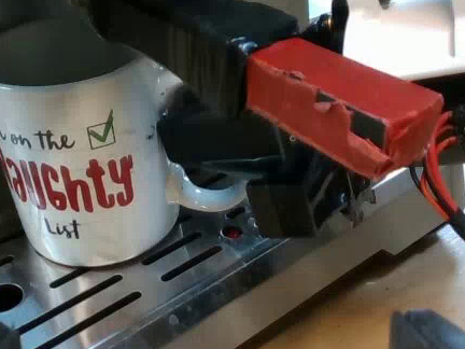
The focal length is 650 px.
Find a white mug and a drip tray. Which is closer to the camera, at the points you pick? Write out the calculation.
White mug: pixel (71, 101), depth ≈ 25.3 cm
Drip tray: pixel (67, 311), depth ≈ 29.3 cm
Comparison: 25.3 < 29.3
Closer to the camera: white mug
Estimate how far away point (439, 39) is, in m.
0.22
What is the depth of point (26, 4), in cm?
30.0
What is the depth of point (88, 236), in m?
0.29
